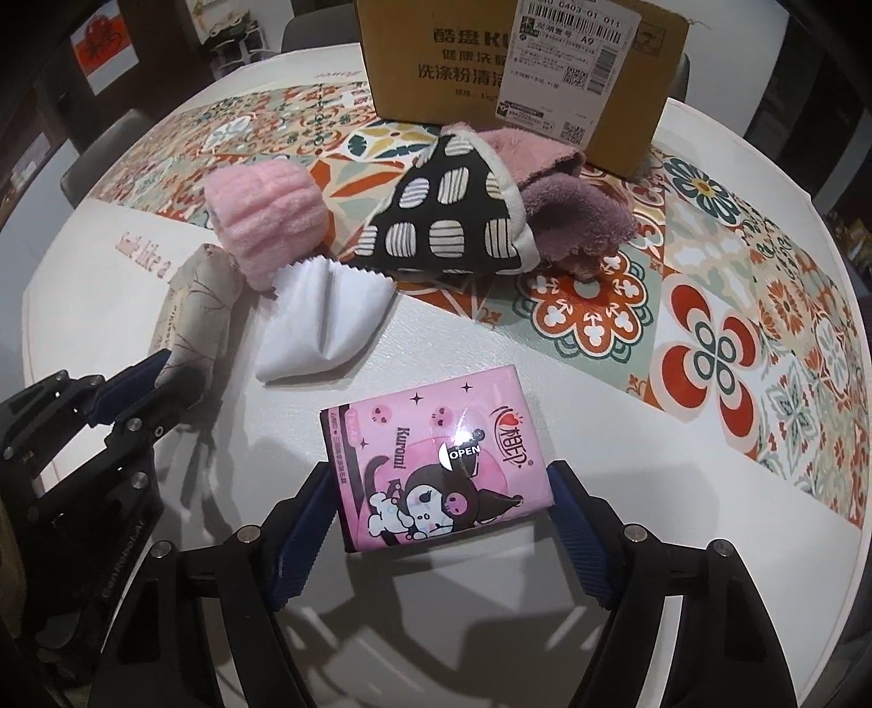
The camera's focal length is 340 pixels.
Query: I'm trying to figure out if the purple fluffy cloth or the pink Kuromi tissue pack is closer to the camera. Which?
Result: pink Kuromi tissue pack
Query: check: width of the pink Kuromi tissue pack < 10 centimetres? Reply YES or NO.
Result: YES.
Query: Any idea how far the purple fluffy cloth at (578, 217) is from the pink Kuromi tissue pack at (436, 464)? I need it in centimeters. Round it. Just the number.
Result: 12
